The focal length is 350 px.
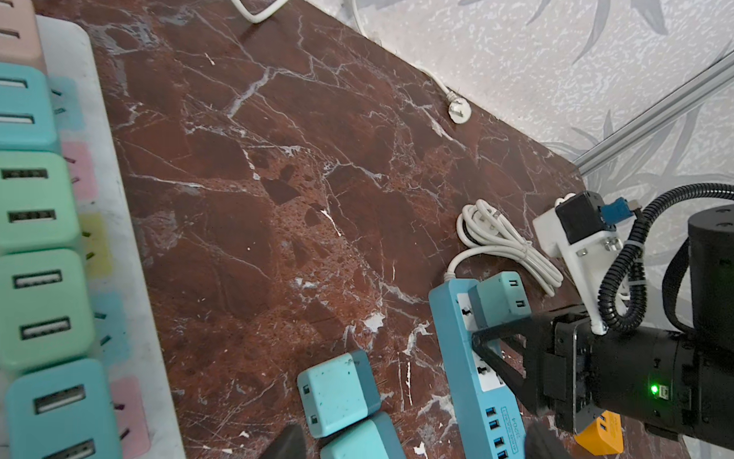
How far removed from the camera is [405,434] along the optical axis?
27.1cm

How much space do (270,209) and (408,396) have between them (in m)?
0.183

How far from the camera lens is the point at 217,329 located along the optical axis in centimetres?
24.1

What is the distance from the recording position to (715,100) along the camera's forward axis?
583 mm

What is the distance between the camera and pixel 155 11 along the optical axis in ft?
1.083

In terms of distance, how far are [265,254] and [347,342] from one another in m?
0.090

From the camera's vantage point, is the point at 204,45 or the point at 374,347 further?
the point at 204,45

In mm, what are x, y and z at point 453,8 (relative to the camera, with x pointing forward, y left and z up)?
(503, -127, 295)

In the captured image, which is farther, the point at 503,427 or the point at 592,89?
the point at 592,89

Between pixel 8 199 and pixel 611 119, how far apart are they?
2.829ft

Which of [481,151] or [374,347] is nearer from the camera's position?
[374,347]

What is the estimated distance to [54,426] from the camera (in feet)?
0.429

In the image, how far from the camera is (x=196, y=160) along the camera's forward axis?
287 millimetres

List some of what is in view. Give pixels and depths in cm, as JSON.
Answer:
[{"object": "white power strip", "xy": [152, 355], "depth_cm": 19.3}]

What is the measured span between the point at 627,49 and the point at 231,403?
73.2cm

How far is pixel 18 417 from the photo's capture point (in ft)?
0.421

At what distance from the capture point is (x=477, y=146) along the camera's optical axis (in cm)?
53.0

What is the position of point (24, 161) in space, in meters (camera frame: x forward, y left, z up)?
(0.163, 0.135, 0.025)
